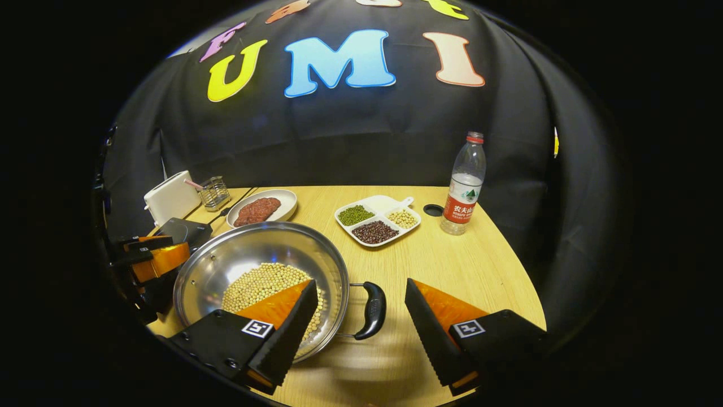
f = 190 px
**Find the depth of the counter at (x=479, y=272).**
25.0 cm

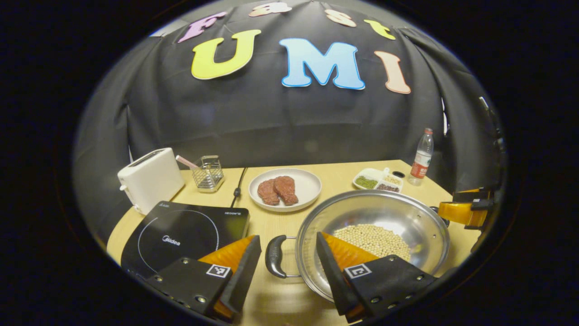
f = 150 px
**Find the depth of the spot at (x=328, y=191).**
43.4 cm

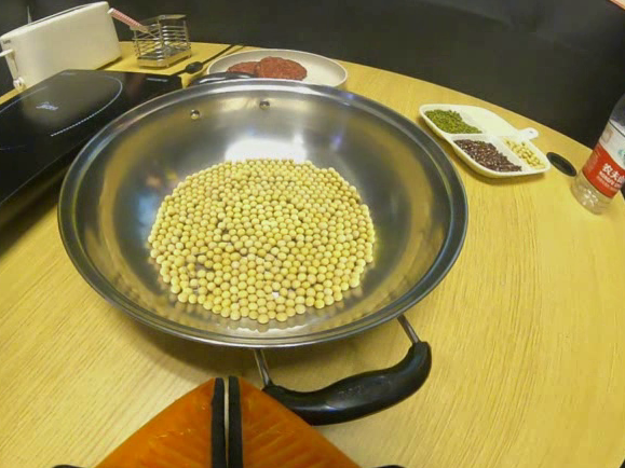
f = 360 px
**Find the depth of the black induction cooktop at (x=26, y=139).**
24.6 cm

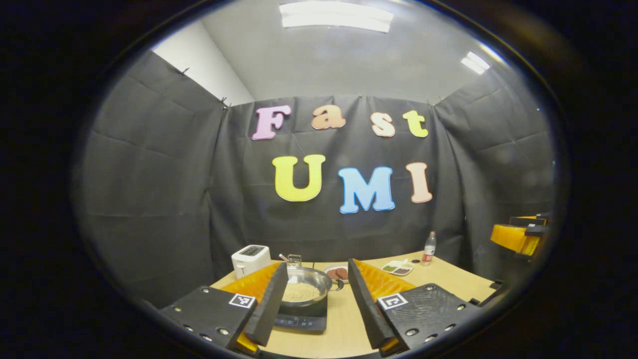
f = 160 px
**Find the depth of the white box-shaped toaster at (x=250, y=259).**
60.0 cm

